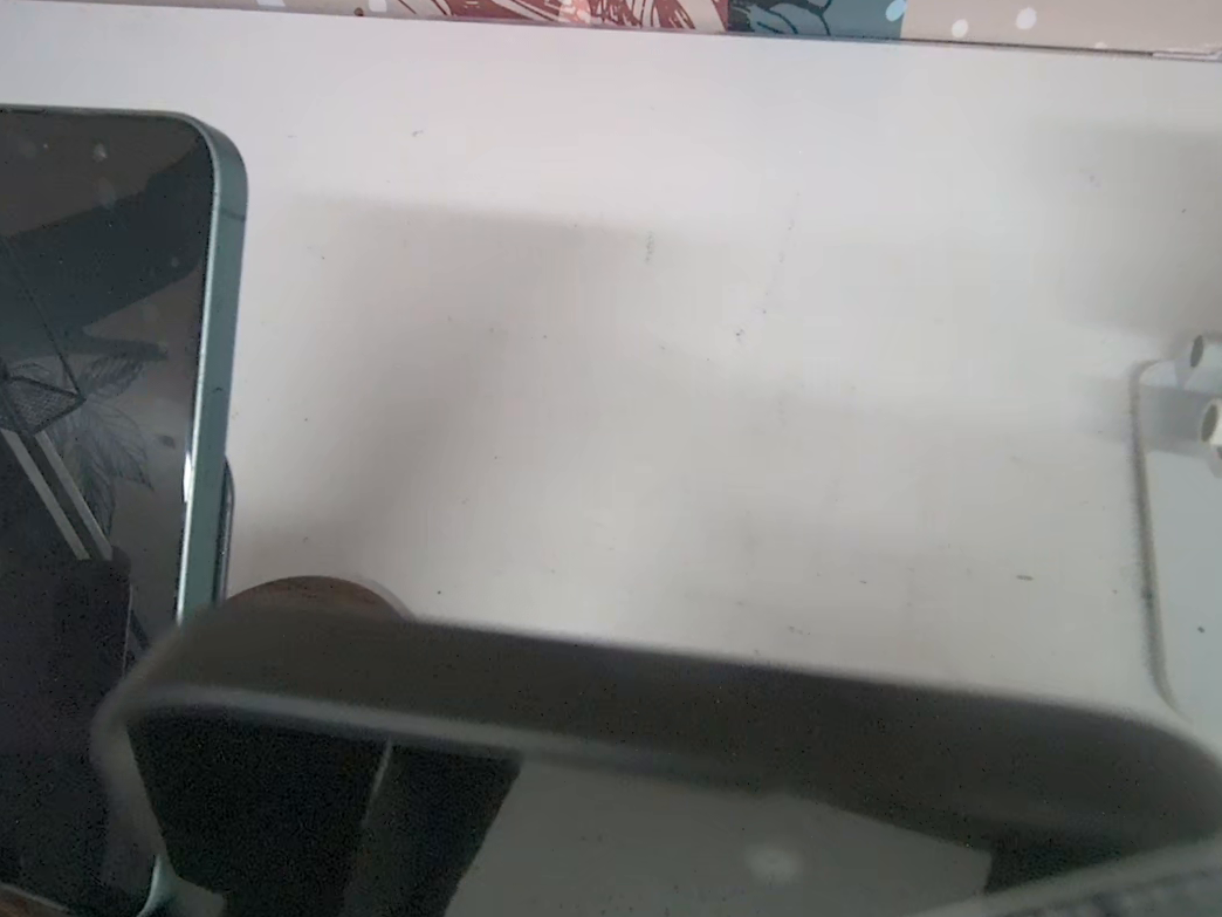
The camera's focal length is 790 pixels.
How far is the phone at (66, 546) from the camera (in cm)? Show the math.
True size ≈ 14.6 cm
Edge pixels: (46, 901), (91, 111)
Size in the image = sqrt((91 - 46)^2 + (901 - 111)^2) = 791 px
Depth = focal length * true size / size in the image = 790 * 14.6 / 791 = 14.6 cm
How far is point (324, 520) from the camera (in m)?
0.265
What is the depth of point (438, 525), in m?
0.259
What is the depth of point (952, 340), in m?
0.274
